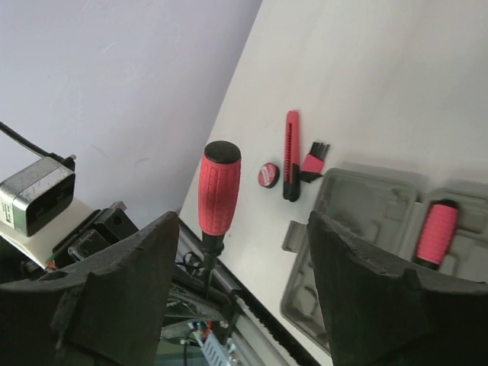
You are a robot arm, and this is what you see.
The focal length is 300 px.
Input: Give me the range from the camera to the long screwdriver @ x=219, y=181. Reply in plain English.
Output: The long screwdriver has a depth from the camera of 0.148 meters.
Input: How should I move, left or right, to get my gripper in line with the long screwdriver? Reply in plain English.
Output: To bring the tool in line with the long screwdriver, nudge it left.
